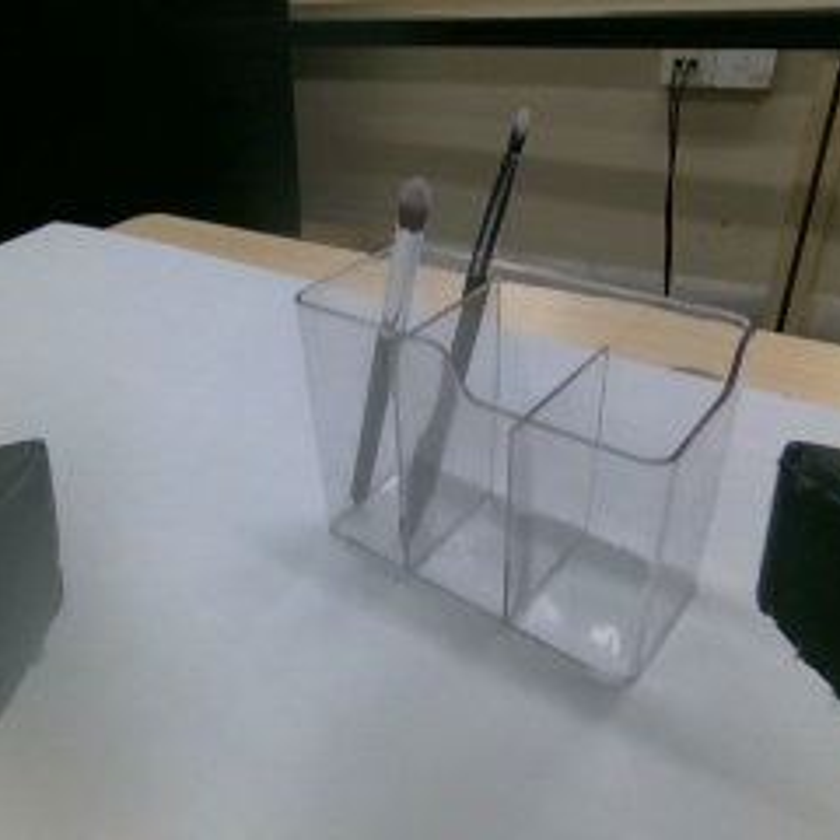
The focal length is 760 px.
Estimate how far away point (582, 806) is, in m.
0.202
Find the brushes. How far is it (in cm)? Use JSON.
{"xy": [474, 292], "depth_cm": 25.4}
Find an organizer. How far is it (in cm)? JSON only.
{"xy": [530, 474], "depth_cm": 21.3}
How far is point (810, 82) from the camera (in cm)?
119.4
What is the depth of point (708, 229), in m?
1.384
